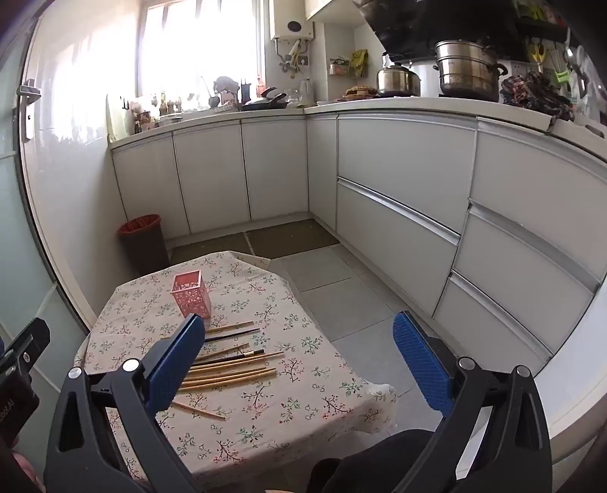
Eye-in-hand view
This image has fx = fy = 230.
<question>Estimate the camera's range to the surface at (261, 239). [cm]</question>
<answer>145.0 cm</answer>
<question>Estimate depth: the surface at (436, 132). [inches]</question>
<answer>20.4 in</answer>
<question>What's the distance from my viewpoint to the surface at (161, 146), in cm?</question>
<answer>106.8 cm</answer>
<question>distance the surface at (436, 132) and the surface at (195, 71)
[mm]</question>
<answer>1900 mm</answer>
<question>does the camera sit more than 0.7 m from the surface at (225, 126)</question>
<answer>Yes</answer>
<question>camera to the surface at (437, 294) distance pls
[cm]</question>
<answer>67.4 cm</answer>
